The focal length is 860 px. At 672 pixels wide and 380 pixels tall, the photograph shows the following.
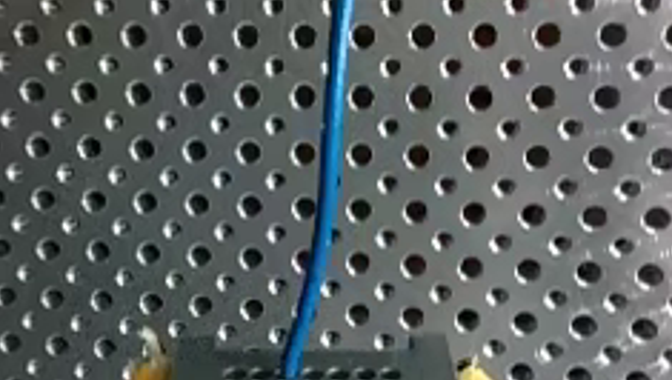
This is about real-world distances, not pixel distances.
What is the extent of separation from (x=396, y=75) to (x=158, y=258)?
11.1cm

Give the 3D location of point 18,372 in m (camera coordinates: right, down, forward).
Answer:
(-0.129, 0.074, 0.340)

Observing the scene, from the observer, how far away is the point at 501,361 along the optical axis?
0.31m

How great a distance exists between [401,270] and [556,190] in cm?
6.0

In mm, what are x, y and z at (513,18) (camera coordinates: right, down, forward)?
(57, -55, 290)

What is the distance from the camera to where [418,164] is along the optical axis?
30.7 centimetres

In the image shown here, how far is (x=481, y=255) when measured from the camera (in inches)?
12.05

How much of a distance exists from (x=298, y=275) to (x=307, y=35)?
8.6cm

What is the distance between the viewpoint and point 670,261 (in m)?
0.30

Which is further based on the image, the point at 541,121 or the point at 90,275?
the point at 90,275

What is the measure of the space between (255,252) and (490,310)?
0.09 meters

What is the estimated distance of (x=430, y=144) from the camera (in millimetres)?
301

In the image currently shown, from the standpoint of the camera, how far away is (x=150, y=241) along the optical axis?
12.63 inches

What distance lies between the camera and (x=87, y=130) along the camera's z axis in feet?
1.03

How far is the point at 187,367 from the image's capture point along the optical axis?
121mm

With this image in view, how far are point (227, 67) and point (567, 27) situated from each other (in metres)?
0.12

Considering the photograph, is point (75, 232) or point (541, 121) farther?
point (75, 232)

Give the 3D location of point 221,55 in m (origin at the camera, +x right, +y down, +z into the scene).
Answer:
(-0.040, -0.046, 0.304)

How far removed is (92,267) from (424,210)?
0.13 metres

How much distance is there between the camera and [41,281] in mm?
330

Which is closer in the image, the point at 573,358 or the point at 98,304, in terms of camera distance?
the point at 573,358
